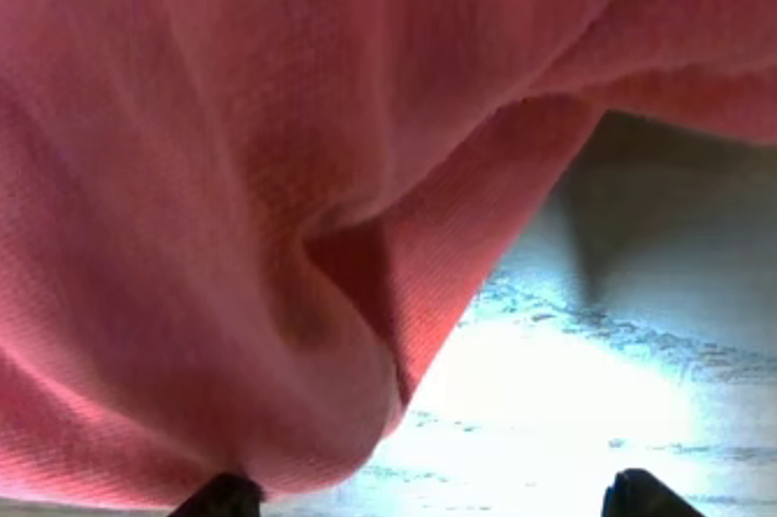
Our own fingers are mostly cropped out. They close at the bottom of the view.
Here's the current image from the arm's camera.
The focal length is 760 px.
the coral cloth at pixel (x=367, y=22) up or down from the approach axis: up
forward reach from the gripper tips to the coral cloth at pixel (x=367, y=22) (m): 0.013
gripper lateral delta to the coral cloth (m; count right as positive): -0.006
